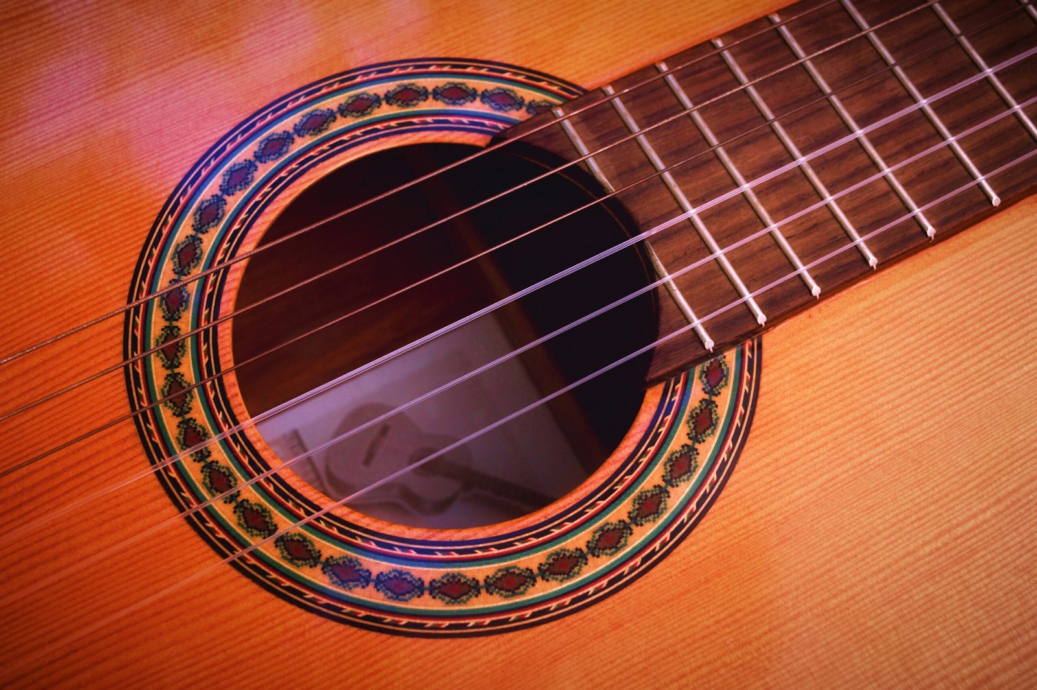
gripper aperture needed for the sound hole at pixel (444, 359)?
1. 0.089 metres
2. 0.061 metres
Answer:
1. 0.089 metres
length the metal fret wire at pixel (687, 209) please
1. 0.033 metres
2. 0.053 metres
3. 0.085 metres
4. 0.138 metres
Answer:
2. 0.053 metres
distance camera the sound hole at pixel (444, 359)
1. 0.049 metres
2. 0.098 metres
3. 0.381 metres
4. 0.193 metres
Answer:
4. 0.193 metres
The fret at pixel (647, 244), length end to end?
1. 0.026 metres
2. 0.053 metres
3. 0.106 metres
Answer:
2. 0.053 metres
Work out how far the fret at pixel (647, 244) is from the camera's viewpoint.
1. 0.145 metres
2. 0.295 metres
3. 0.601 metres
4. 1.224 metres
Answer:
1. 0.145 metres
